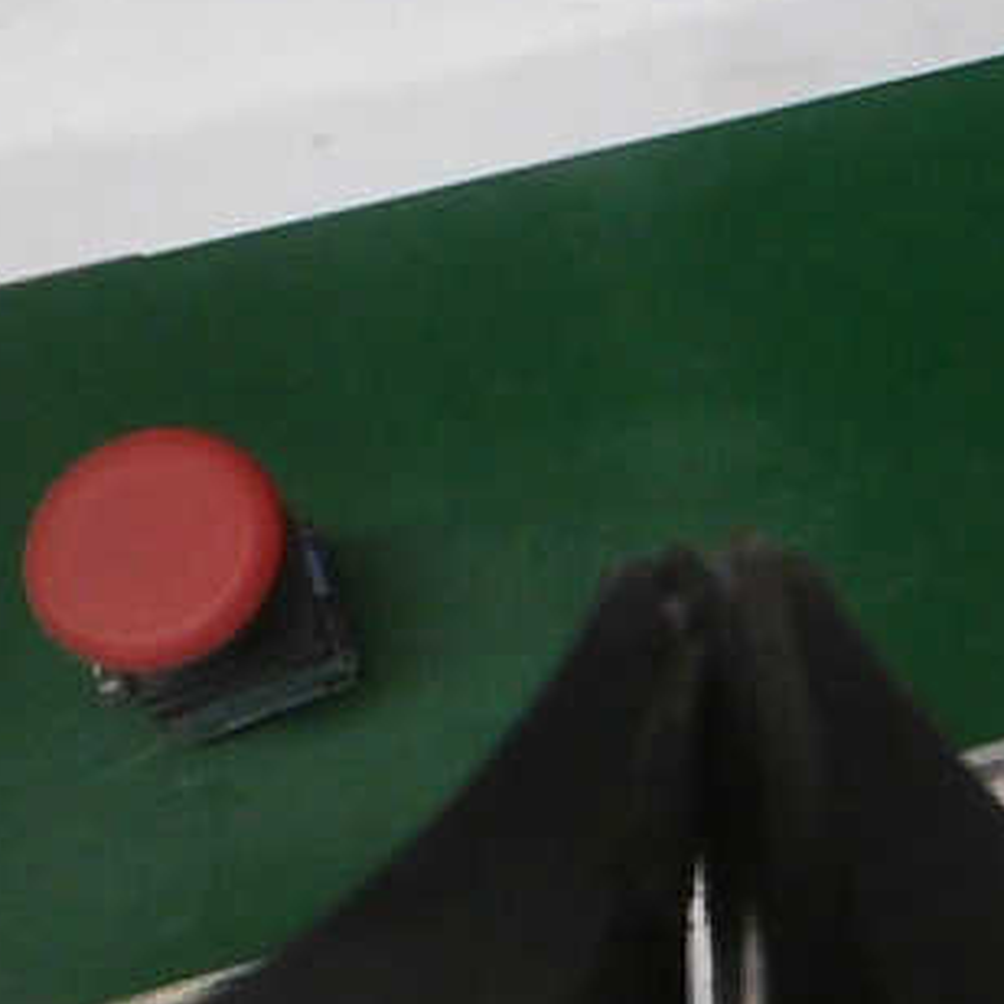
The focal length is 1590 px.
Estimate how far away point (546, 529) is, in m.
0.321
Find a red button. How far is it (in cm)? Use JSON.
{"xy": [158, 532], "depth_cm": 26.0}
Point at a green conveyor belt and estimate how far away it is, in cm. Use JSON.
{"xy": [940, 334], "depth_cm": 34.0}
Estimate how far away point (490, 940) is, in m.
0.069
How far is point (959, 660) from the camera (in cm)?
31.2
